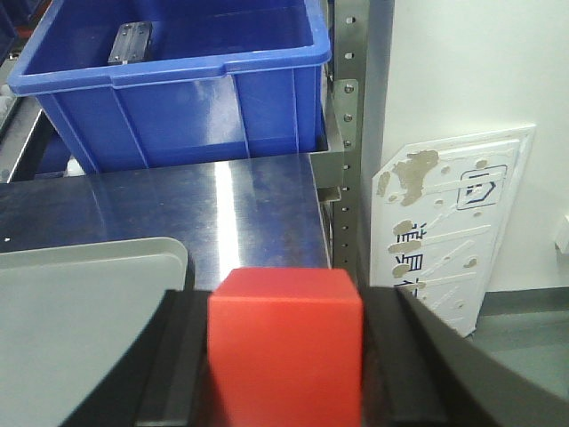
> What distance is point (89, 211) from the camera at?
~0.520 m
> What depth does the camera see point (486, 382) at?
~0.071 m
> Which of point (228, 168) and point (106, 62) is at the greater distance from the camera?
point (106, 62)
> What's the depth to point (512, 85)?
~0.786 m
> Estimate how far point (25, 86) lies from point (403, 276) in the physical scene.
~0.842 m
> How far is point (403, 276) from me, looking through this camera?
~1.034 m
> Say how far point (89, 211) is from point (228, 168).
~0.170 m
